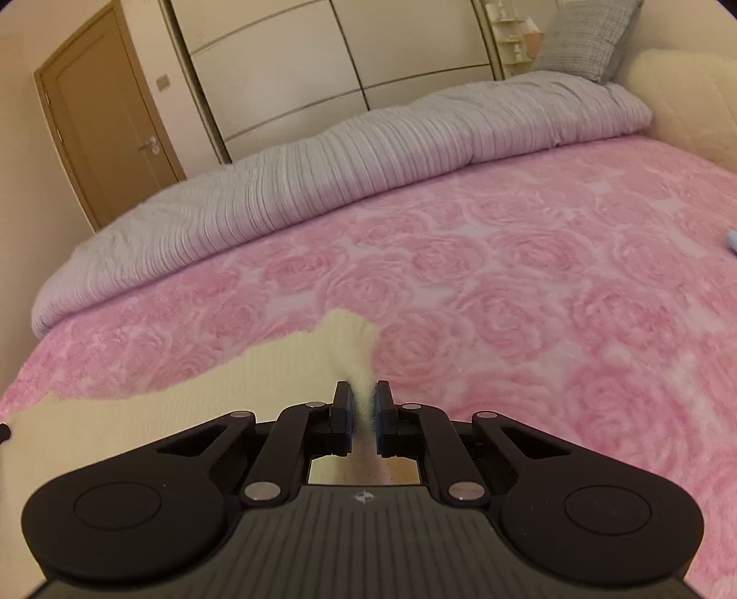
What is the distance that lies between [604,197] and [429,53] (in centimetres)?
177.3

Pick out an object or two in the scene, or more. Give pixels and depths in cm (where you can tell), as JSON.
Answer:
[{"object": "light blue cloth", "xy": [731, 240]}, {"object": "grey pillow", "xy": [585, 36]}, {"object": "folded grey ribbed duvet", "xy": [349, 175], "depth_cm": 66.4}, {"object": "door", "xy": [106, 120], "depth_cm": 150.4}]

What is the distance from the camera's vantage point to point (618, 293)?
28.0 cm

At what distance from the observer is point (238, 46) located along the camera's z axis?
4.698 feet

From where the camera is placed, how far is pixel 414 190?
660mm

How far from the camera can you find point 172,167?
1.80 meters

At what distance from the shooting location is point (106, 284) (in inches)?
28.65

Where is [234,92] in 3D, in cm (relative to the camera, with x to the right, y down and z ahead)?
(-77.8, -128.6, 160.5)

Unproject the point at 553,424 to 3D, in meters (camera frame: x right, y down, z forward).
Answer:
(0.133, 0.080, 0.208)

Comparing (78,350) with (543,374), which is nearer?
(543,374)

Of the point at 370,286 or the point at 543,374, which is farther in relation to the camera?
the point at 370,286

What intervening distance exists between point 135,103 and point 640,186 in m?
2.48

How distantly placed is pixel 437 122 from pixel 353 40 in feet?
4.73

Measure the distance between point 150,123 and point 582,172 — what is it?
227.6cm

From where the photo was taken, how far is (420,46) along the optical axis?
5.098ft

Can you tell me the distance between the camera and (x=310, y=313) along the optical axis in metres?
0.43

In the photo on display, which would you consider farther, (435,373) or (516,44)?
(516,44)

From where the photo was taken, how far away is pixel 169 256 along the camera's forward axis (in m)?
0.71
